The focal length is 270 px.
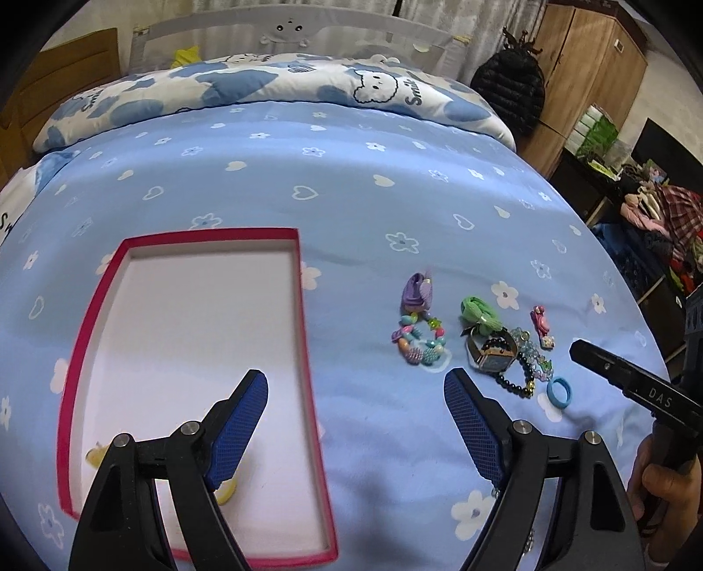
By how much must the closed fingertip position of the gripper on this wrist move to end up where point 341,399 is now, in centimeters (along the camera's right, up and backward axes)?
(-1.1, -3.9, -6.5)

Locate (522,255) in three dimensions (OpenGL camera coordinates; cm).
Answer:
(26.8, 7.4, -37.3)

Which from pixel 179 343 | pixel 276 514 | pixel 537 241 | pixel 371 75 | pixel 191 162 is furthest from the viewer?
pixel 371 75

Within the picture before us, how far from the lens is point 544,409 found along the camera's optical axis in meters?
0.21

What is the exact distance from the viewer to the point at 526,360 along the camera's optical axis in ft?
0.81

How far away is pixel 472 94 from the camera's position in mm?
921

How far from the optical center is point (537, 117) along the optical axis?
1312 millimetres

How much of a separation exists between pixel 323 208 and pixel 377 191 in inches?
4.06

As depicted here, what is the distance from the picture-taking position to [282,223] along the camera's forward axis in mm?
307

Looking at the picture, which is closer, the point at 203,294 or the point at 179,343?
the point at 179,343

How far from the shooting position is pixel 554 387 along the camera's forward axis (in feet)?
0.75

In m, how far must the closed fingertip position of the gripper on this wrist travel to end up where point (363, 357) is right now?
0.09

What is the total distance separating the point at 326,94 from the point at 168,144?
0.52m

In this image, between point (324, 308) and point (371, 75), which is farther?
point (371, 75)

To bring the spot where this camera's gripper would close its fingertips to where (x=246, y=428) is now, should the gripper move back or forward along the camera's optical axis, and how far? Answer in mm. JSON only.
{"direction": "back", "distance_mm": 40}

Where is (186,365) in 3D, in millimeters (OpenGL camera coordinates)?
(-136, -51, -183)

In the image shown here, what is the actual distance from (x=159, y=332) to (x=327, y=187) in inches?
11.62

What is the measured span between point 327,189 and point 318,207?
5.0cm

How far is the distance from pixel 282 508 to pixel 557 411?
26.9cm

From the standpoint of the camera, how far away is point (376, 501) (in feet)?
0.49

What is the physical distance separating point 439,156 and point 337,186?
336 mm

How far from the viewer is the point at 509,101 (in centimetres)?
134.8

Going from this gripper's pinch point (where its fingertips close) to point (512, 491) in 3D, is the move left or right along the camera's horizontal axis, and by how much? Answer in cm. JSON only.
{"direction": "right", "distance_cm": 3.9}

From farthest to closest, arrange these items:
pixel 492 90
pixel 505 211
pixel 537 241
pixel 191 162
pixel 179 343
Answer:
pixel 492 90 > pixel 505 211 > pixel 537 241 > pixel 191 162 > pixel 179 343

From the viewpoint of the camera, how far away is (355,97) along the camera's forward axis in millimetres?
699

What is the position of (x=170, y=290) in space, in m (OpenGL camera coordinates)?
(-0.183, 0.011, -0.222)

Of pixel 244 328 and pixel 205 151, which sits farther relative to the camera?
pixel 205 151
